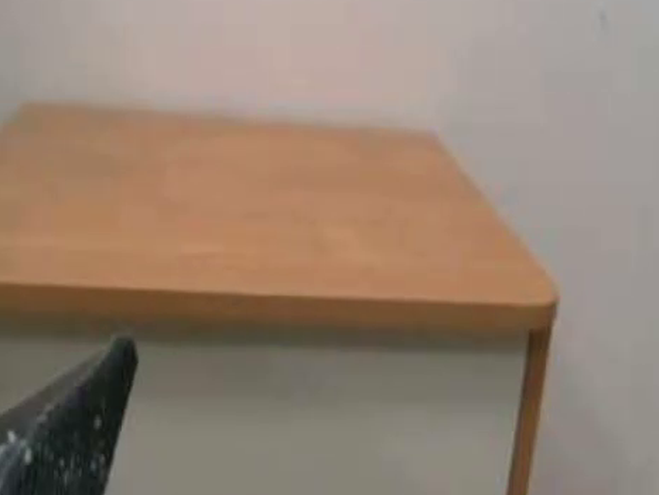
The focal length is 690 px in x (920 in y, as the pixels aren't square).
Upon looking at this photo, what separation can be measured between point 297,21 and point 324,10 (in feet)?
0.090

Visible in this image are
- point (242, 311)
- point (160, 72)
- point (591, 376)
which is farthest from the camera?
point (591, 376)

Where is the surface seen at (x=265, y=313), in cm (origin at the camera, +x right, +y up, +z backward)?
(-3.5, -2.8, -38.4)

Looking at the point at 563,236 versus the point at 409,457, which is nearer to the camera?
the point at 409,457

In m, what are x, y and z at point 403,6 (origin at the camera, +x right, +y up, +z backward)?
(0.075, 0.178, -0.693)

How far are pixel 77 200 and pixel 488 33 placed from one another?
16.97 inches

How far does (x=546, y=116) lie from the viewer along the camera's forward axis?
73.8 cm

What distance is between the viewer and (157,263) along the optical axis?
1.308 feet

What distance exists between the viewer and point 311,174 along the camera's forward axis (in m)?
0.554

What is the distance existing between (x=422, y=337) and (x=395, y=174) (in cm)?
18.1

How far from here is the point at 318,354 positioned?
1.349 ft

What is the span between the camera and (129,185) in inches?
19.73

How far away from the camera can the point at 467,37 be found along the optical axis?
70.7cm

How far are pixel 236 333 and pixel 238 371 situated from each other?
0.018 meters

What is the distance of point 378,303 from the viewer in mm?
392

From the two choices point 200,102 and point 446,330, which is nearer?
point 446,330

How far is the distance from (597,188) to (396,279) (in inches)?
17.57

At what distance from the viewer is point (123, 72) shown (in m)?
0.681

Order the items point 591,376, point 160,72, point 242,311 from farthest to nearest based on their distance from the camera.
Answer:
point 591,376, point 160,72, point 242,311

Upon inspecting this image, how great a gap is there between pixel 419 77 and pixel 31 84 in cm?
37.7

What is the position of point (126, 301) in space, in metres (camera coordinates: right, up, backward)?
(-0.107, -0.022, -0.373)

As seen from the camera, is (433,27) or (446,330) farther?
(433,27)

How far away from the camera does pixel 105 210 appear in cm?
46.1
